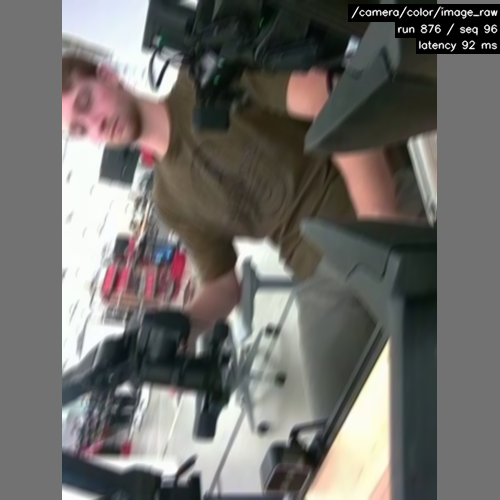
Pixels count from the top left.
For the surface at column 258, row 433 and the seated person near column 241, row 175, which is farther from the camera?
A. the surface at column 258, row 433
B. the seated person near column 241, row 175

A

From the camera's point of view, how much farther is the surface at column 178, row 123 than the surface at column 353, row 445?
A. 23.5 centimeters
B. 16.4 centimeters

A

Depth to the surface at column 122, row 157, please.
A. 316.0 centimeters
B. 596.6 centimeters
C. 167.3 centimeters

A

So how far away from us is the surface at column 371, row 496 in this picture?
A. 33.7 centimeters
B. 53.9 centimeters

A

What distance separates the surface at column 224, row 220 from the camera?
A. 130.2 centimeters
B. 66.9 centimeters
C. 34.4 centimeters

B

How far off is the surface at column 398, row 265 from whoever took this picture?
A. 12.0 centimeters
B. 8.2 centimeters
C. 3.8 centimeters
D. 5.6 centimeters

D

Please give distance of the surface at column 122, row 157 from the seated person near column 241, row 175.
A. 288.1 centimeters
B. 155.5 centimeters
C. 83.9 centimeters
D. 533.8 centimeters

A

